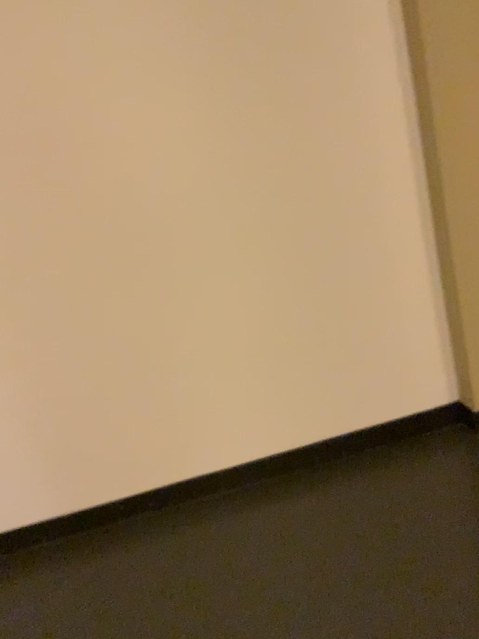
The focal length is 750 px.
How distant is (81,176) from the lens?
8.32 feet

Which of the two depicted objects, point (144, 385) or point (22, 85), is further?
point (144, 385)

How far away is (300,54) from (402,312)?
1.04m

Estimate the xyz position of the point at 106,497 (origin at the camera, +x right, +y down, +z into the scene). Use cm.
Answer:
(-50, 67, 286)

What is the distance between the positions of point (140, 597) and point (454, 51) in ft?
6.88

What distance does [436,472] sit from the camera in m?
2.73

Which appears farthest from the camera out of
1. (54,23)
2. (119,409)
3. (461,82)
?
(119,409)

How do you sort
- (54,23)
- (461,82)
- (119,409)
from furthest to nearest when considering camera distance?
1. (119,409)
2. (461,82)
3. (54,23)

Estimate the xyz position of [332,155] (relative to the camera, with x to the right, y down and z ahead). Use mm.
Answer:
(337, -595, 2697)

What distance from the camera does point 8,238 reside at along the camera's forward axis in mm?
2544

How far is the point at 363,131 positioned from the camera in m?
2.70

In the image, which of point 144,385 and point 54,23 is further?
point 144,385

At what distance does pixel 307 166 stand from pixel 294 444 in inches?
42.5

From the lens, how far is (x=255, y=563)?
8.05ft

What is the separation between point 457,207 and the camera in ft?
8.88

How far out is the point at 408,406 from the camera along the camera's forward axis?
118 inches

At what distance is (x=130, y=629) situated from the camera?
2269 millimetres

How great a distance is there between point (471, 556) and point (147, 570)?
1.04 meters

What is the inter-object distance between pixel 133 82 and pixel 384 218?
1.04 metres

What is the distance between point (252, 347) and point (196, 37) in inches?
44.2

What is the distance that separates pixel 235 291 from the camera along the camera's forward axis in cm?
275

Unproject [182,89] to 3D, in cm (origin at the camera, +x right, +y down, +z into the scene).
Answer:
(-19, -79, 253)

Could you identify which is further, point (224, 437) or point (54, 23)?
point (224, 437)
